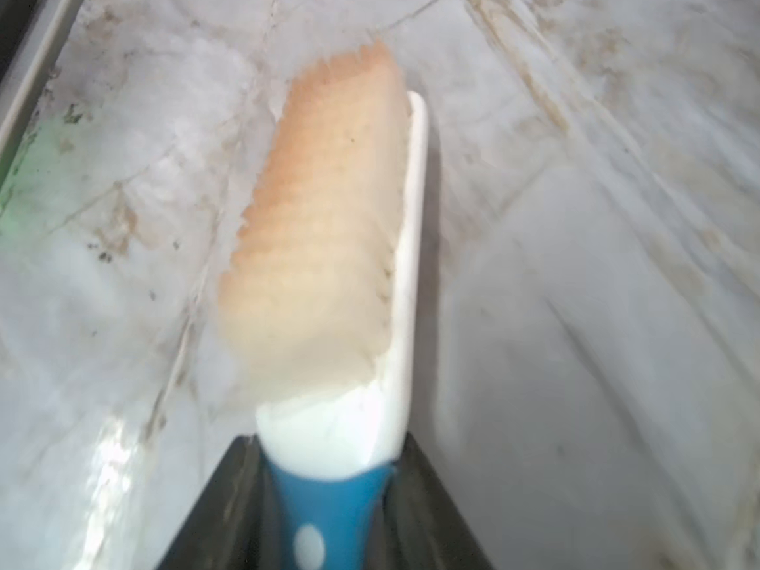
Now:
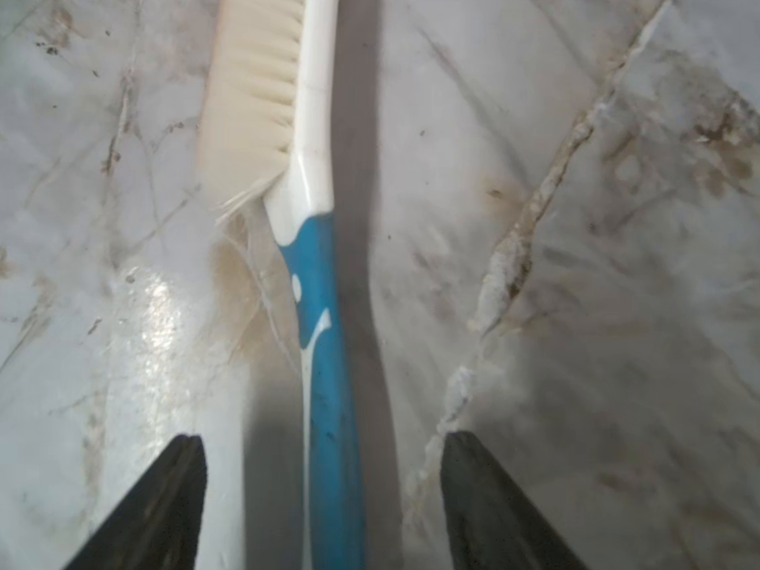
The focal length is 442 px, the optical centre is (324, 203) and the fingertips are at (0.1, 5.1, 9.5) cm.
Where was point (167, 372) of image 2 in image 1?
out of view
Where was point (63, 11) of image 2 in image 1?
[128, 209]
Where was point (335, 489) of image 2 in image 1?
out of view
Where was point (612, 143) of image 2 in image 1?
out of view
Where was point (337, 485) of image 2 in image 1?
out of view
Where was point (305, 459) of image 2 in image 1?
out of view
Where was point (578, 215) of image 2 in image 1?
out of view
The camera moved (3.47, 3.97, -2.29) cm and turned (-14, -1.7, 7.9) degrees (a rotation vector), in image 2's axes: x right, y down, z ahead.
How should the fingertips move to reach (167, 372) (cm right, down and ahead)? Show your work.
Match in image 1: out of view, so can't triangulate
Estimated depth ≈ 12.1 cm
Right of the camera ≈ -4.3 cm
Down from the camera ≈ 4.3 cm
From the fingertips = (right, down, depth) - fingertips = (-4.3, 4.3, 12.1) - (0.1, 5.1, 9.5) = (-4.4, -0.8, 2.6) cm
Between the fingers? no
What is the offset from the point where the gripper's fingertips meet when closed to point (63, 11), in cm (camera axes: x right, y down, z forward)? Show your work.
Match in image 1: (128, 209)
Lens distortion: small, but non-square pixels can throw off triangulation
Estimated depth ≈ 15.3 cm
Right of the camera ≈ -9.0 cm
Down from the camera ≈ -6.2 cm
From the fingertips = (right, down, depth) - fingertips = (-9.0, -6.2, 15.3) - (0.1, 5.1, 9.5) = (-9.1, -11.3, 5.8) cm
Between the fingers? no
